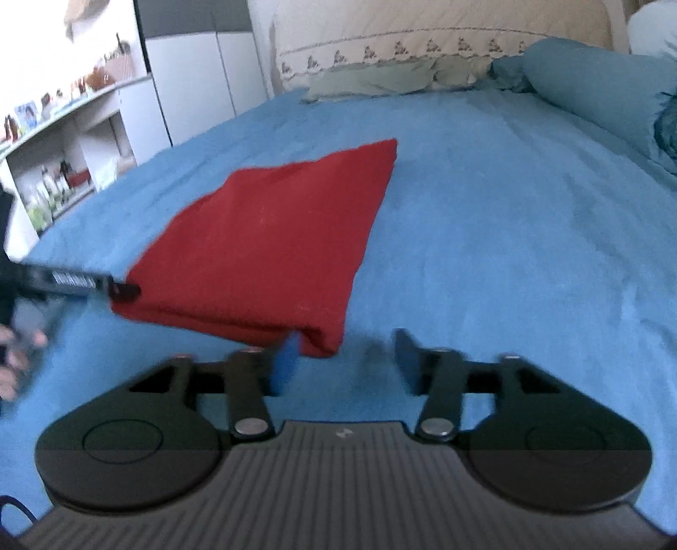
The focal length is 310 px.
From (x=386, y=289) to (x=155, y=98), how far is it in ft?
4.487

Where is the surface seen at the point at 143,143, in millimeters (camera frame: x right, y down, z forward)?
(-783, -507, 968)

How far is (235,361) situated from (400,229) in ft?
0.684

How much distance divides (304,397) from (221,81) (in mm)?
1901

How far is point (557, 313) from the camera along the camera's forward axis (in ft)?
0.510

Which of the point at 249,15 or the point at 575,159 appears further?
the point at 249,15

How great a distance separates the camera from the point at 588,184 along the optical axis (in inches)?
11.45

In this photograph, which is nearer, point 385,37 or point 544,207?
point 544,207

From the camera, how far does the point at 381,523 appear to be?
0.037 metres

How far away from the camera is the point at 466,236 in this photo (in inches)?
9.54

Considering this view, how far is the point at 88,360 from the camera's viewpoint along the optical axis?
7.19 inches

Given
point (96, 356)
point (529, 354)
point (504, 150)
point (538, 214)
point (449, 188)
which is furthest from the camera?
point (504, 150)

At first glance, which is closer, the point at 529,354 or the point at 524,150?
the point at 529,354

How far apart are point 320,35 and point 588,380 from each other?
62.87 inches

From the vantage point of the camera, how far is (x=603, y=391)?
0.352 ft

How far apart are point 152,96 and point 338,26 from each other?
88.7 centimetres

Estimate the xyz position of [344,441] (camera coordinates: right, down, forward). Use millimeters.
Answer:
(0, 33, 57)

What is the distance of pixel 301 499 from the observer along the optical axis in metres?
0.042

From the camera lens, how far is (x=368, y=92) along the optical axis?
0.990 m

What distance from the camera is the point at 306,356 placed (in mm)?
164

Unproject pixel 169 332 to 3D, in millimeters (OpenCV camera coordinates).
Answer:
(-127, 42, 200)

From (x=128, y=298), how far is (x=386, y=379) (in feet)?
0.736

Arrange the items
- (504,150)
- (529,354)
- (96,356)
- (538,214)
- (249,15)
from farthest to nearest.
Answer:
(249,15) > (504,150) > (538,214) > (96,356) > (529,354)
